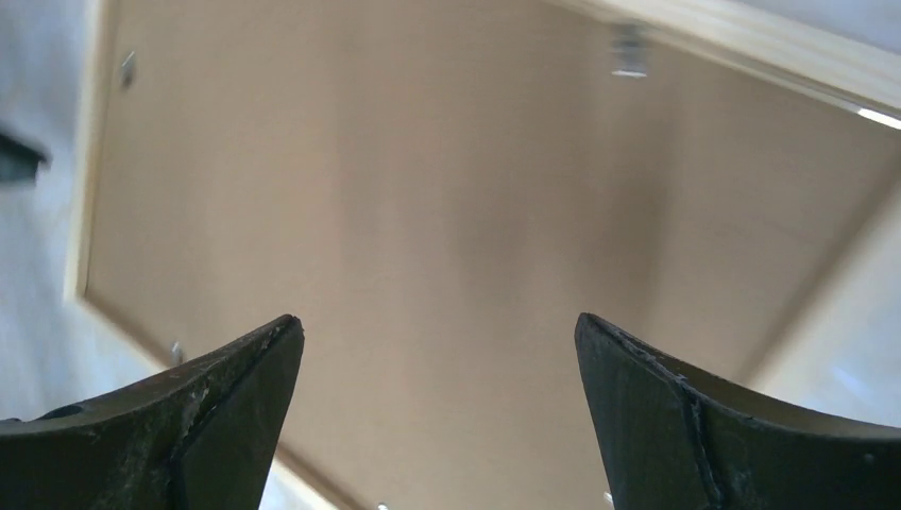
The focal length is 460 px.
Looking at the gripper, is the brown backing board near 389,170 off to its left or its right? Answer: Left.
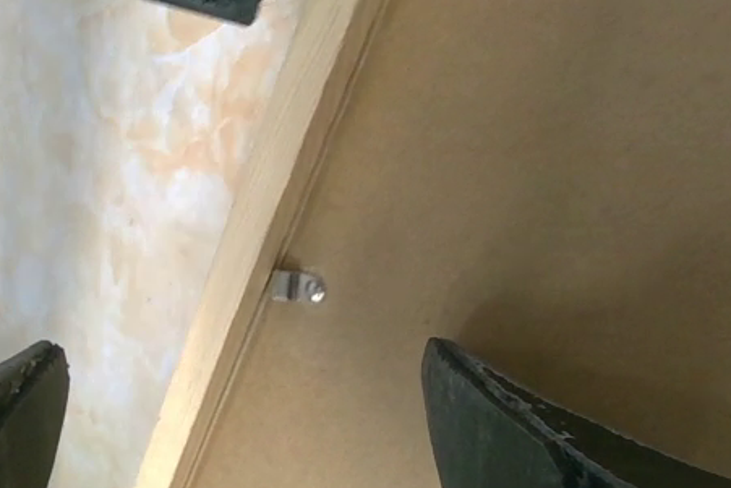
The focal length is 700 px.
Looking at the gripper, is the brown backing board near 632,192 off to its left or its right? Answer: Right.
